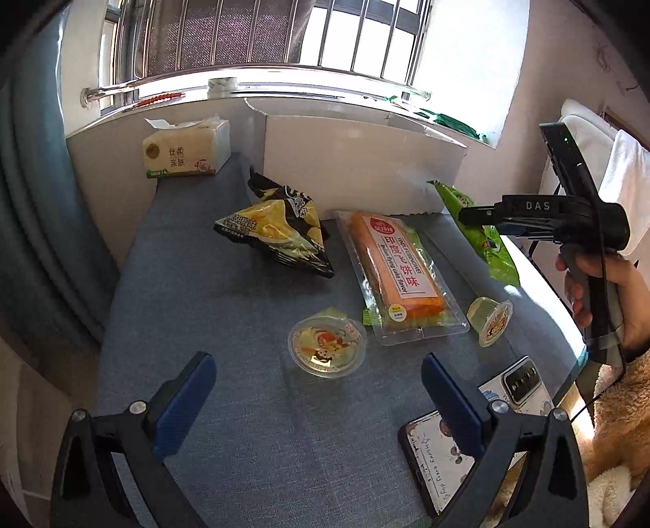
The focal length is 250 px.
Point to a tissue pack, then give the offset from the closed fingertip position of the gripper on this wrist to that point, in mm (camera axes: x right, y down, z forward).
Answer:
[185, 150], offset (-205, -236, 172)

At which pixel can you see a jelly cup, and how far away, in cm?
(327, 345), 15.5 cm

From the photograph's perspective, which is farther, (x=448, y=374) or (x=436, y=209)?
(x=436, y=209)

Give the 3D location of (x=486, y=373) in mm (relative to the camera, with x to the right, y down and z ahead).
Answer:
(144, 79, 171)

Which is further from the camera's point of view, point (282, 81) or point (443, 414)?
point (282, 81)

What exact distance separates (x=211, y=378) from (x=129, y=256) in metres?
0.197

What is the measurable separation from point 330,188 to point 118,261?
61.9cm

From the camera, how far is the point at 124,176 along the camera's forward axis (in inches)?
14.74

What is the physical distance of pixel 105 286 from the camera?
0.451 meters

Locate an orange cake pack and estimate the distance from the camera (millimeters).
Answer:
(396, 267), 201 millimeters

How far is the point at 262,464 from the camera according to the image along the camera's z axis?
111 mm

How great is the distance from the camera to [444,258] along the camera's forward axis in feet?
0.901

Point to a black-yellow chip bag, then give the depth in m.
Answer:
(280, 231), 0.187 m

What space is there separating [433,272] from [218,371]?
21.0 cm

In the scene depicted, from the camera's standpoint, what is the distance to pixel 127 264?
19.5 centimetres

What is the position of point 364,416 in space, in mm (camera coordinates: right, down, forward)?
(28, 85, 141)

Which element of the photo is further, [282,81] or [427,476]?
[282,81]

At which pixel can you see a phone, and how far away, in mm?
[433, 455], 114 mm

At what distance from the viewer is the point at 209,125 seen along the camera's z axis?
0.303m

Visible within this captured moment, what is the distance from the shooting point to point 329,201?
270 millimetres

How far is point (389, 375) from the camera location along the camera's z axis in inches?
6.43

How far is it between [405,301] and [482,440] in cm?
12.8
